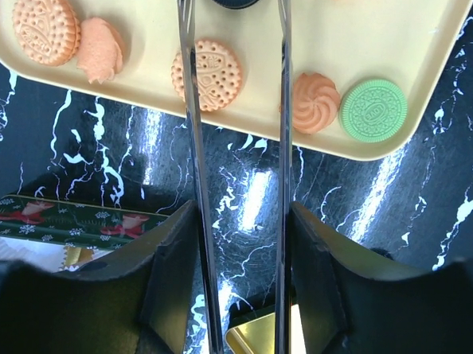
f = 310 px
Which way does the yellow tray at (139, 4) travel if it's shoved inward, toward the photo's middle, right or left?
Answer:
right
Which side of the yellow tray at (139, 4) do I nudge, left or right, so it ends up closer to the middle of the image?
Answer:
left
